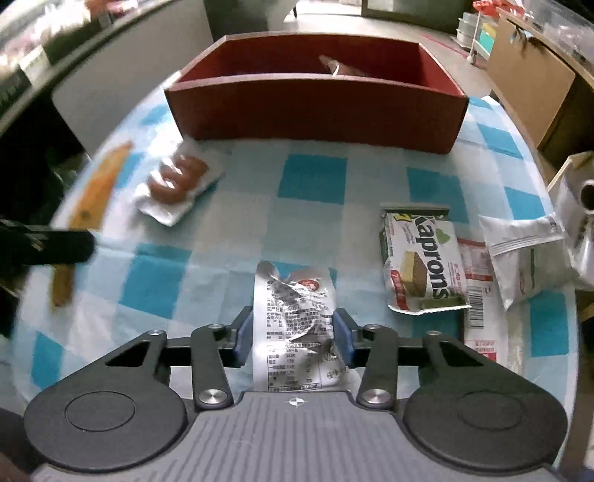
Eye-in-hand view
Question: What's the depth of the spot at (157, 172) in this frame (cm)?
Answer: The depth is 24.0 cm.

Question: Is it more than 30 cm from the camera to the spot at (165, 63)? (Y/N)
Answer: Y

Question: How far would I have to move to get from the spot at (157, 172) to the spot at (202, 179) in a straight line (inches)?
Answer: Looks like 2.2 in.

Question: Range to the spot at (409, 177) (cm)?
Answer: The depth is 22.7 cm.

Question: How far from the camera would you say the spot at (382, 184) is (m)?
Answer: That's 0.225 m.

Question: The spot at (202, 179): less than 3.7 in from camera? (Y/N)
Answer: N

